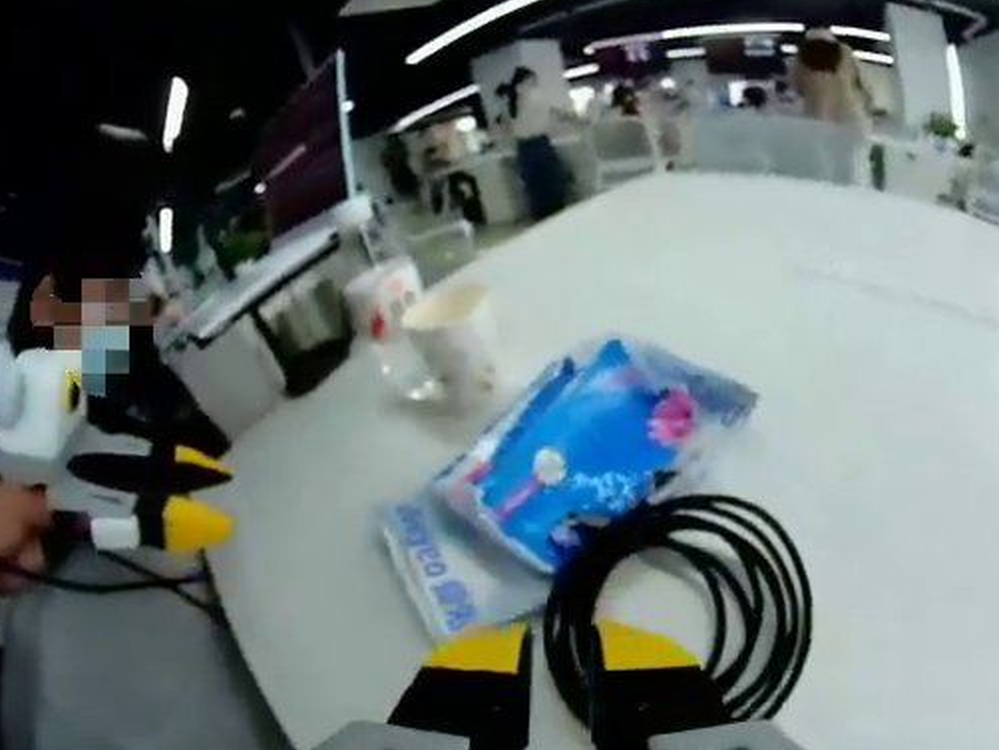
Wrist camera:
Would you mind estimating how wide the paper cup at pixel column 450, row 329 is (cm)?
5.2
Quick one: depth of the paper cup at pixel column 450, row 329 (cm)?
26.0
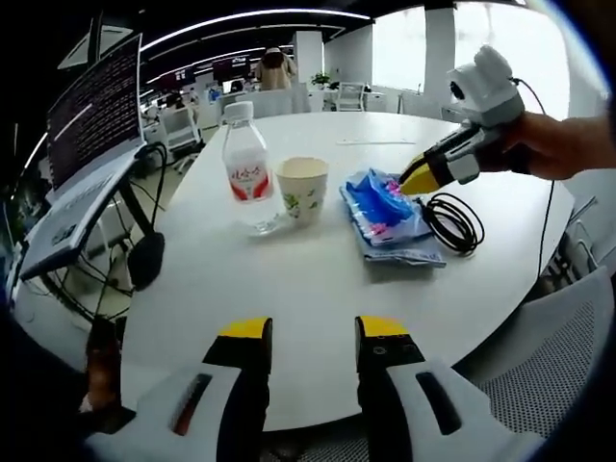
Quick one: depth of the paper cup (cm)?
24.2
